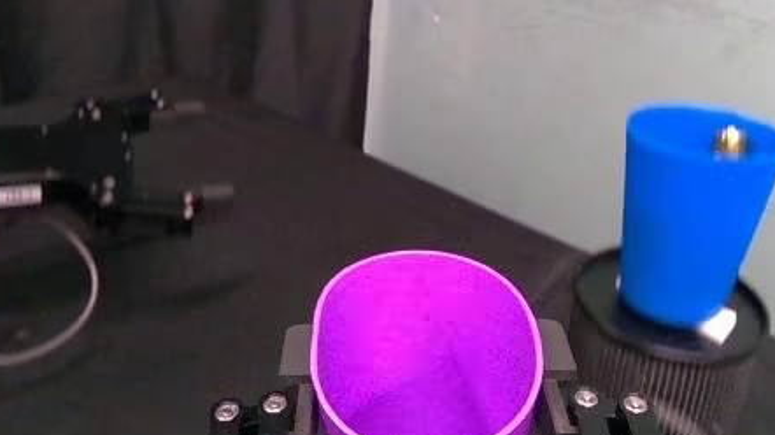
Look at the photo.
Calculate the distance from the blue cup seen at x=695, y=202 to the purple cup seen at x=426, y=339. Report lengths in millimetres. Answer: approx. 147 mm
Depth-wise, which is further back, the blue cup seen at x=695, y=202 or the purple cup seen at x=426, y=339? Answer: the blue cup
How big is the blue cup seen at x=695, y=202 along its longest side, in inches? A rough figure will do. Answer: approx. 4 in
